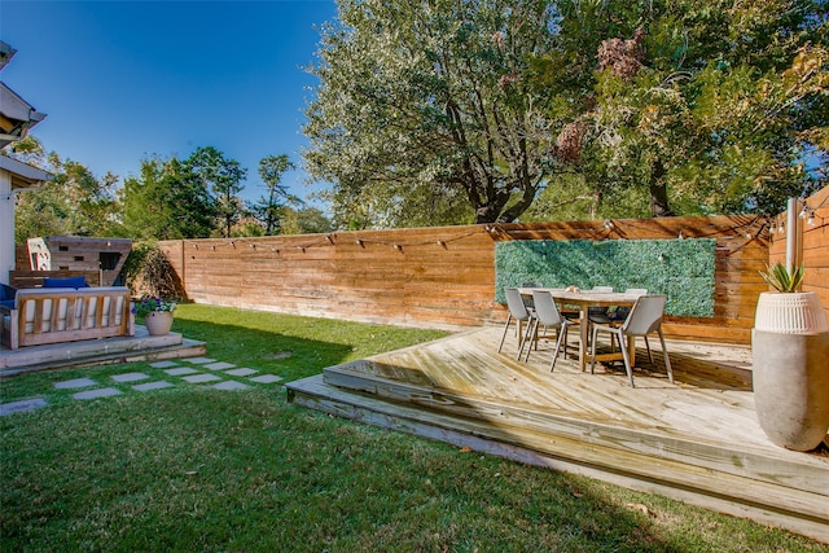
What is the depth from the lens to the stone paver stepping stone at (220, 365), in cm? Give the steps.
Opposite edges: (204, 367), (234, 364)
Physical size across the view ≈ 38.5 cm
Apparent size = sqrt((234 - 204)^2 + (367 - 364)^2) = 30 px
Focal length ≈ 410 px
Distance = focal length * physical size / apparent size = 410 * 38.5 / 30 = 526.2 cm
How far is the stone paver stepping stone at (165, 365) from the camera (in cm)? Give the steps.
Opposite edges: (149, 366), (177, 363)
Physical size across the view ≈ 35.6 cm
Apparent size = sqrt((177 - 149)^2 + (366 - 363)^2) = 28 px
Distance = focal length * physical size / apparent size = 410 * 35.6 / 28 = 521.3 cm
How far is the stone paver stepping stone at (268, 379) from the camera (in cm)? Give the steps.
Opposite edges: (249, 379), (282, 378)
Physical size across the view ≈ 36.9 cm
Apparent size = sqrt((282 - 249)^2 + (379 - 378)^2) = 33 px
Distance = focal length * physical size / apparent size = 410 * 36.9 / 33 = 458.5 cm
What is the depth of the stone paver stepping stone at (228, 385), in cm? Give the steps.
Opposite edges: (212, 386), (249, 386)
Physical size across the view ≈ 39.1 cm
Apparent size = 249 - 212 = 37 px
Distance = focal length * physical size / apparent size = 410 * 39.1 / 37 = 433.3 cm
